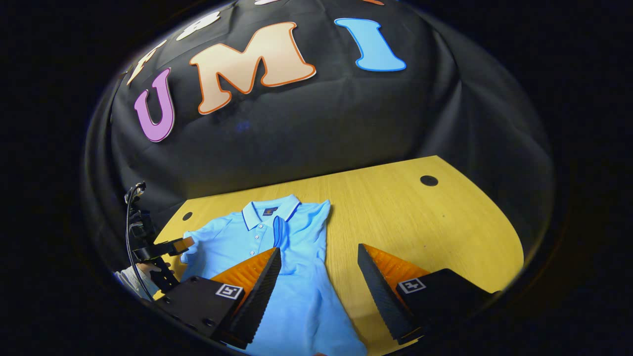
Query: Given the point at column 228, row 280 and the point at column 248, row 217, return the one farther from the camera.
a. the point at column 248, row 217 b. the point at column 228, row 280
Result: a.
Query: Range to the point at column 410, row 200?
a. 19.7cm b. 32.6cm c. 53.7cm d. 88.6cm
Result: b.
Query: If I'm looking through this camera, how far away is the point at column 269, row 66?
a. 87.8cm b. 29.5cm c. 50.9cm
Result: b.
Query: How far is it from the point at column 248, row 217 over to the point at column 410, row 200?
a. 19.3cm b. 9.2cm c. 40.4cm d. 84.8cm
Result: c.
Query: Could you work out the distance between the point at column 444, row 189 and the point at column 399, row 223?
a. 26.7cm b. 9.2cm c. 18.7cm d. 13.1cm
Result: c.
